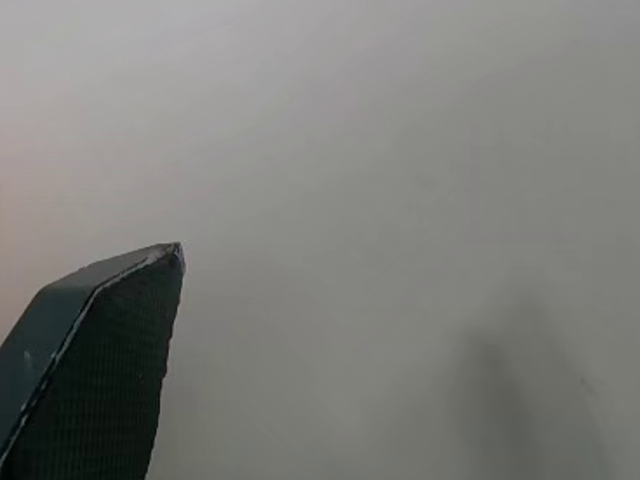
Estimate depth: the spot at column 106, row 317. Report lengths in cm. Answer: 8 cm
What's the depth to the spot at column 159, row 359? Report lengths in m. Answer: 0.09 m
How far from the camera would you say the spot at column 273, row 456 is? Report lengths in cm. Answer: 12 cm
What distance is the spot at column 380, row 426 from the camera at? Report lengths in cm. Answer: 12 cm
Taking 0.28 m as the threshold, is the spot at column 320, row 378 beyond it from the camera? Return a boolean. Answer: false
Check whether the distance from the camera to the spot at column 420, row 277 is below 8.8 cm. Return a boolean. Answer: false
